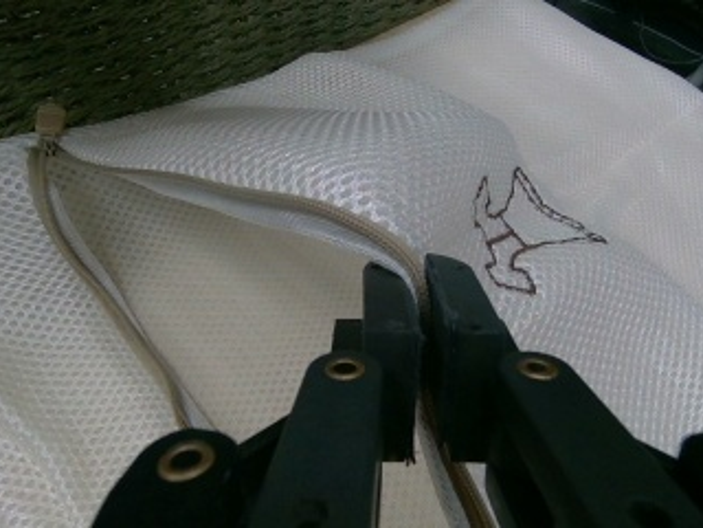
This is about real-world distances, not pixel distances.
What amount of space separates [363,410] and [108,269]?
20.3 centimetres

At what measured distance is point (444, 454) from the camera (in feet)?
0.274

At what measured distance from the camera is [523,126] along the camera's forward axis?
1.013 feet

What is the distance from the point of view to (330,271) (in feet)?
0.743

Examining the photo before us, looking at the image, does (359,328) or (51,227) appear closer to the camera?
(359,328)

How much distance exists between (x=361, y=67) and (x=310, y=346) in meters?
0.189

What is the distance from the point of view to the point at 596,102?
1.067 ft

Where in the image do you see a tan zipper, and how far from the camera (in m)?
(106, 298), 0.221 m

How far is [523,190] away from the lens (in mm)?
272

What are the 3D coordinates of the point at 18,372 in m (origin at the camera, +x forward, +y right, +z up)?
(0.199, -0.136, -0.044)

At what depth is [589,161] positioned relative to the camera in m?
0.296

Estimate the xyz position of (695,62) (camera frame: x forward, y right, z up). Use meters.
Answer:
(1.265, 0.948, 0.554)

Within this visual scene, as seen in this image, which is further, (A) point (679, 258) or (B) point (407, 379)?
(A) point (679, 258)

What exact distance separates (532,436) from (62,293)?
21.7cm

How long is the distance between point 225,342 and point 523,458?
176 millimetres

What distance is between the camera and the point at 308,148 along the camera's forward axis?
140 millimetres

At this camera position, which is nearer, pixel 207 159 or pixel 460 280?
pixel 460 280

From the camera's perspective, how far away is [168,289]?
0.228 m
